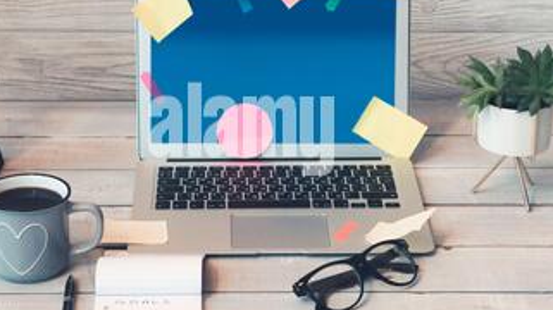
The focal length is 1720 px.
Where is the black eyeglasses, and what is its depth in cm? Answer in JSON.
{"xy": [355, 274], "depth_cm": 177.5}
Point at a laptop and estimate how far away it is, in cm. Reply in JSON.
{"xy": [298, 107], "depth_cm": 204.0}
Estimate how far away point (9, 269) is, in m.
1.76
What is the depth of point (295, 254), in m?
1.83
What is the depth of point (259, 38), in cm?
202.4
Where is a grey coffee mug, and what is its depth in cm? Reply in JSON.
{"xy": [33, 228], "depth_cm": 175.2}
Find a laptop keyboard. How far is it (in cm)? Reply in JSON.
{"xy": [274, 186], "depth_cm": 195.5}
